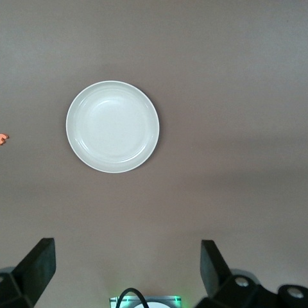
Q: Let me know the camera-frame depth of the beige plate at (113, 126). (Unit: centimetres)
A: 54.6 cm.
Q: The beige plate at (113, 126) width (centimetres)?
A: 20.1 cm.
